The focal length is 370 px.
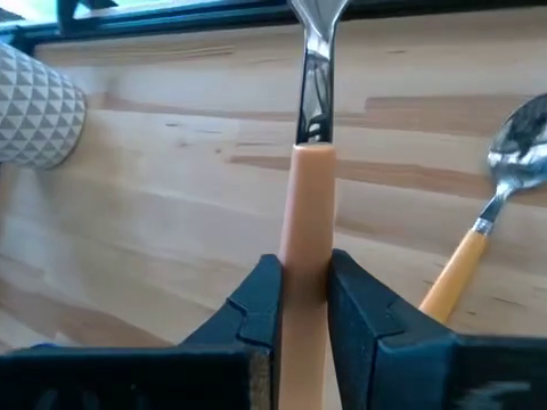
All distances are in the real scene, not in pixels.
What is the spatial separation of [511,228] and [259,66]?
255mm

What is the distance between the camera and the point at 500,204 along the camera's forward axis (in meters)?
0.249

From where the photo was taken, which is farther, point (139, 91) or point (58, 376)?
point (139, 91)

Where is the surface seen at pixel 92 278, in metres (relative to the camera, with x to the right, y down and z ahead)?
(-0.203, 0.083, 0.409)

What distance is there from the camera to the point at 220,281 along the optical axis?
1.102 feet

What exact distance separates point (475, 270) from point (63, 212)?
0.448m

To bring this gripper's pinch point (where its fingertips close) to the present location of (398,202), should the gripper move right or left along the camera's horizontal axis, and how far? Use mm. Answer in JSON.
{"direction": "right", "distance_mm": 86}

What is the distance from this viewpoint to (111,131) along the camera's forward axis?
44.0cm

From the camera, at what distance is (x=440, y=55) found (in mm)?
286

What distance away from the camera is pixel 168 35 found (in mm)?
425

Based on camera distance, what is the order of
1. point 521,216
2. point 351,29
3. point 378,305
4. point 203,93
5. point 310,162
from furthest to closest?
point 203,93
point 351,29
point 521,216
point 310,162
point 378,305

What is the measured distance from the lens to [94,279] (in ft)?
1.338

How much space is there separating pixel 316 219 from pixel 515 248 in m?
0.205

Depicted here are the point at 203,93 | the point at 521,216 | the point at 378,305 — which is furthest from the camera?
the point at 203,93

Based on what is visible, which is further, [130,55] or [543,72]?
[130,55]

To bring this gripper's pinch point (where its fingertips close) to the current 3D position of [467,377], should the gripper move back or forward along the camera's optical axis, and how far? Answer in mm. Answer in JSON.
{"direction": "back", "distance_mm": 70}

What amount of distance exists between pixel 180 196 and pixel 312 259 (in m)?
0.293

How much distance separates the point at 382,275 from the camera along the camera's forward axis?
27.7 cm

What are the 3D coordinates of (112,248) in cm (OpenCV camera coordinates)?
(-17.9, 4.9, 40.4)

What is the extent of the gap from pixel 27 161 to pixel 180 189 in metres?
0.218

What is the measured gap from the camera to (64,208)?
0.453 metres

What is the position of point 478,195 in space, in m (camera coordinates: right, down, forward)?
(0.142, -0.007, 0.259)

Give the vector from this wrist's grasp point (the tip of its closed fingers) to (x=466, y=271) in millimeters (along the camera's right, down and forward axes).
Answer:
(120, 26, 139)

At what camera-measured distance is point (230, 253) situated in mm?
337

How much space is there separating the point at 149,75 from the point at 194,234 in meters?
0.203

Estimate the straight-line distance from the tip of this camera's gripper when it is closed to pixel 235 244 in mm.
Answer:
232

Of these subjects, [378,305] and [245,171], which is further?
[245,171]
